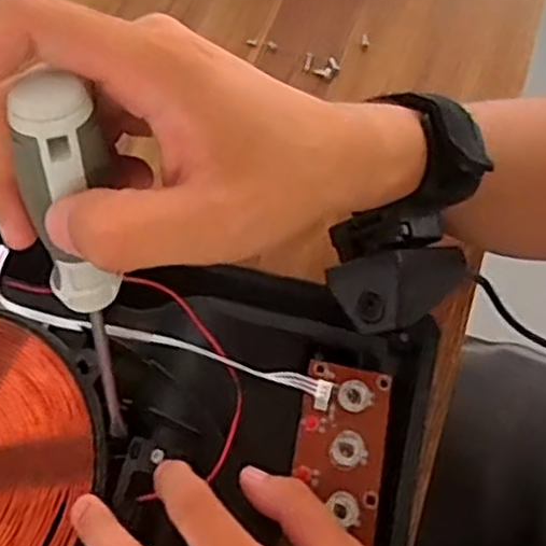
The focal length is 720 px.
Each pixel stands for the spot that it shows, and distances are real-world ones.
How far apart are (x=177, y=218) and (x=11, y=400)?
0.659 ft

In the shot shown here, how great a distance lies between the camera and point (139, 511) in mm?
346

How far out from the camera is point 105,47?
18.6 centimetres

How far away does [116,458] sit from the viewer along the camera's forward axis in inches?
14.08

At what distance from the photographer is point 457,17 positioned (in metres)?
0.513

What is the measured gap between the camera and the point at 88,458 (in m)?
0.350

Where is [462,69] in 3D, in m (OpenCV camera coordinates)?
(0.133, -0.145, 0.497)

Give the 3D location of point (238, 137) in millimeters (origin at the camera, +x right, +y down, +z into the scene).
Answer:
(-10, -40, 205)

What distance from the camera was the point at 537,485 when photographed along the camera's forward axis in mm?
549

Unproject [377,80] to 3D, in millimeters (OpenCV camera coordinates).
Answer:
(71, -132, 478)

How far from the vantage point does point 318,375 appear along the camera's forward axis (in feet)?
1.179

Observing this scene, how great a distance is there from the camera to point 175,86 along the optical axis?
0.636 ft

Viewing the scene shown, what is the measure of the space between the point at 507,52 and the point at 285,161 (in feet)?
1.156

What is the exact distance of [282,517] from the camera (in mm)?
319
